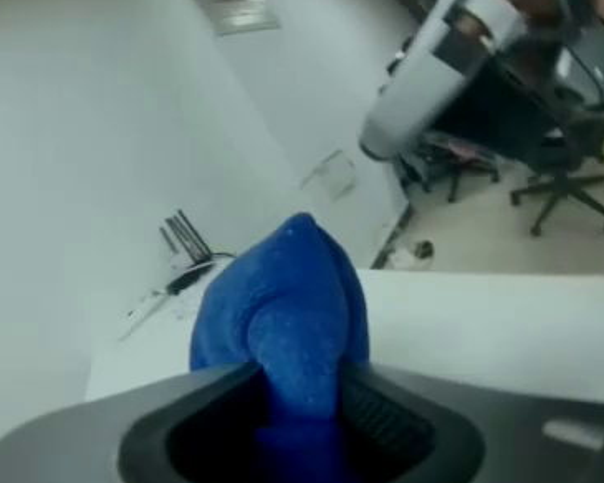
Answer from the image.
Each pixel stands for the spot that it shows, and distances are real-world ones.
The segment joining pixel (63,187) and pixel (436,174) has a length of 232 cm.
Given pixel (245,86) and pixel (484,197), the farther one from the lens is pixel (484,197).
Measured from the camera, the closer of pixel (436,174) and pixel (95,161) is pixel (95,161).
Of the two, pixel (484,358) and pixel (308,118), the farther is pixel (308,118).
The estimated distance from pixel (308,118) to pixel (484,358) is 123 cm.
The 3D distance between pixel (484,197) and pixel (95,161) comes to 215 cm.
